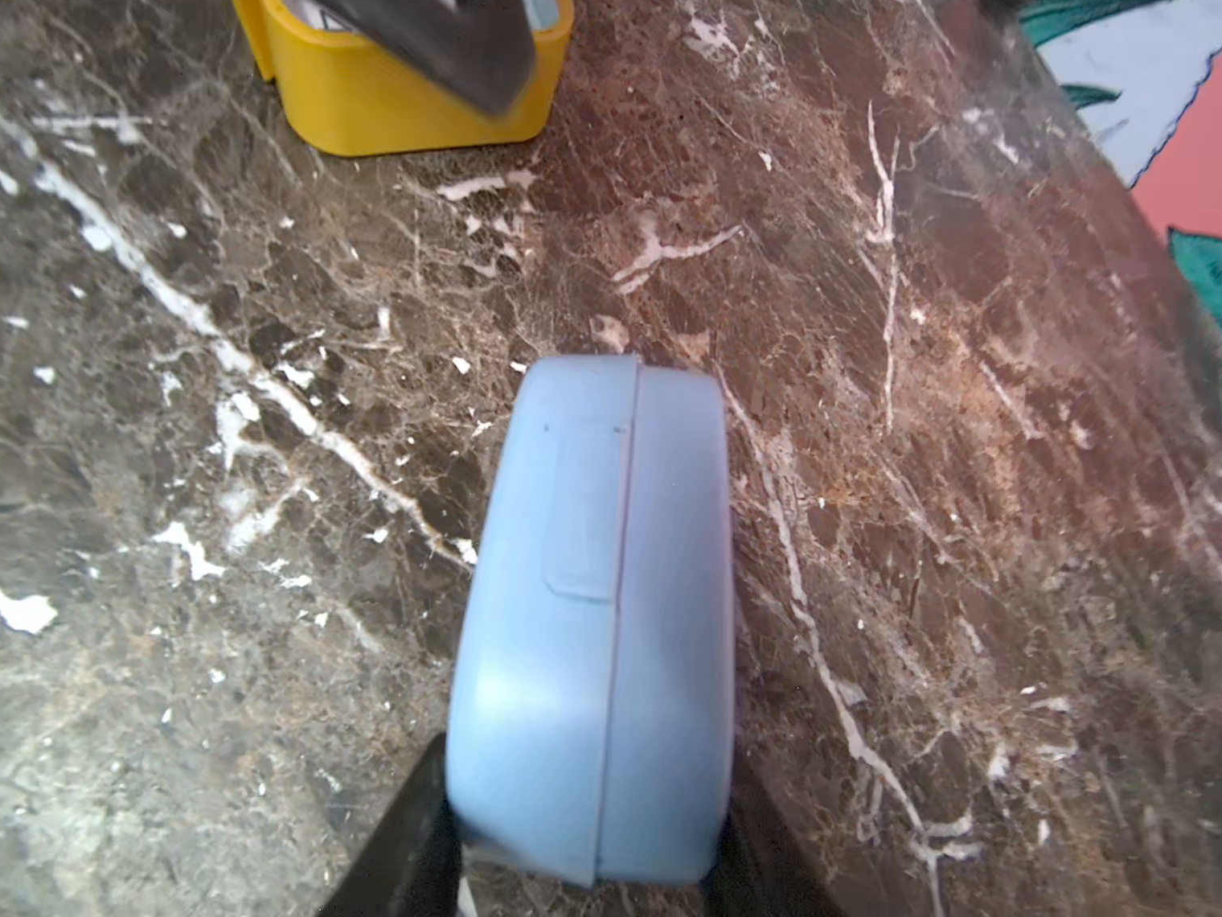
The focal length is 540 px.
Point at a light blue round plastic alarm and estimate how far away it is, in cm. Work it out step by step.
Location: (596, 622)
Edge pixels: (464, 616), (732, 625)
Size in pixels = sqrt((732 - 464)^2 + (625 - 616)^2) = 268 px
Physical size: about 3.9 cm
Distance from the camera = focal length * physical size / size in pixels = 540 * 3.9 / 268 = 7.9 cm
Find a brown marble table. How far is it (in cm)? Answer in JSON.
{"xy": [143, 372], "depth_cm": 15.8}
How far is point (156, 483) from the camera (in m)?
0.153
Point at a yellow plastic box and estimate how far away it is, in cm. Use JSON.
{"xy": [412, 109], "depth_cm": 18.1}
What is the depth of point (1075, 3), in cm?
35.2
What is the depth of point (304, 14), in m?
0.154
